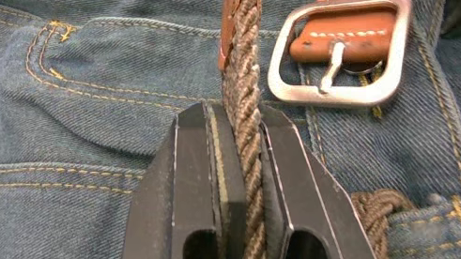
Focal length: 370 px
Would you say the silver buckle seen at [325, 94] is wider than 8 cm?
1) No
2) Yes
1
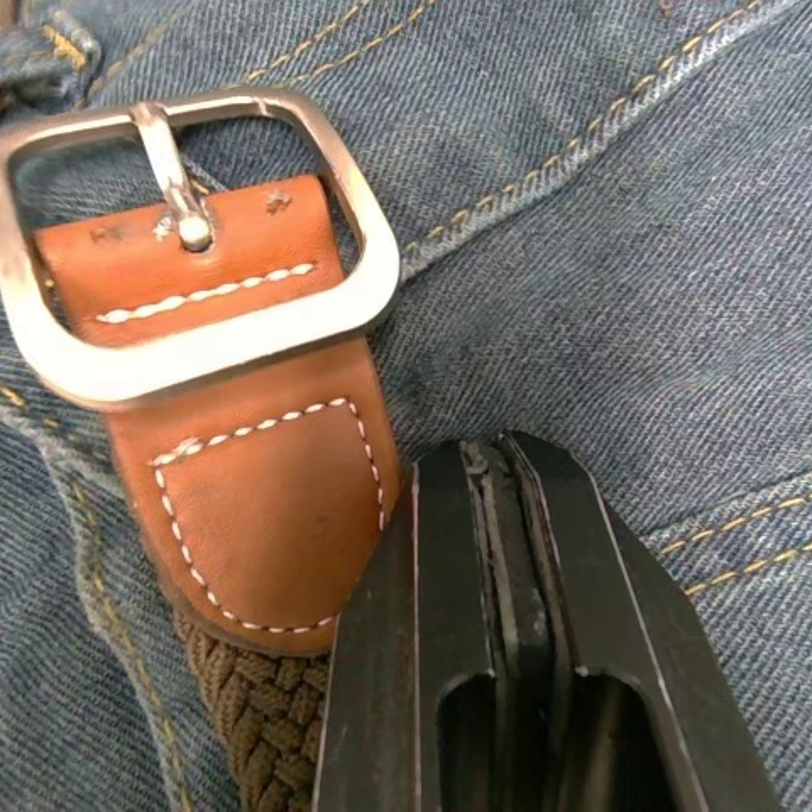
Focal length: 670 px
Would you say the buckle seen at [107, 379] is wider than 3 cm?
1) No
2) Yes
2
